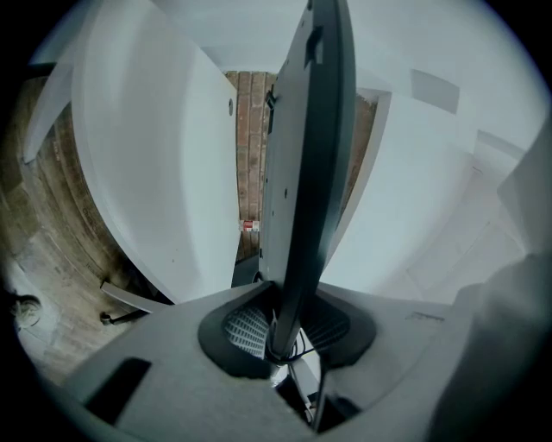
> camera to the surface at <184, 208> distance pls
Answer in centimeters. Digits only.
22.6
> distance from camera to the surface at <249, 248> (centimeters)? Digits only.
102.6
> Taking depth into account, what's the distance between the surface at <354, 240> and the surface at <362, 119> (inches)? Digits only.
30.4
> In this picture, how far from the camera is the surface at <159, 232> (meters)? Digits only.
0.156
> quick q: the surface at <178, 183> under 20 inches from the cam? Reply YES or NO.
YES.
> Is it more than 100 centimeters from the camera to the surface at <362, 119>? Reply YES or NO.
NO.
